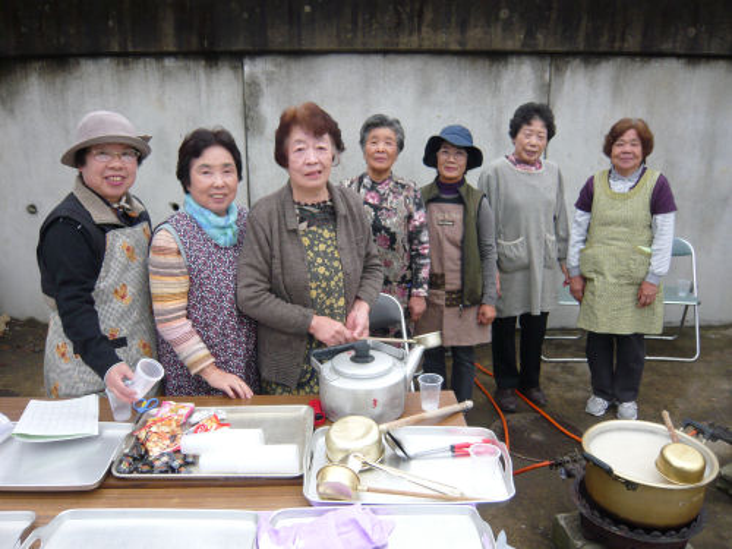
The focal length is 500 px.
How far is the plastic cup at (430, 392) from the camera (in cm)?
185.9
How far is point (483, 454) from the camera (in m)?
1.595
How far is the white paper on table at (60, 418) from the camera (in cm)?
165.9
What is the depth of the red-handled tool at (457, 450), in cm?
159.6
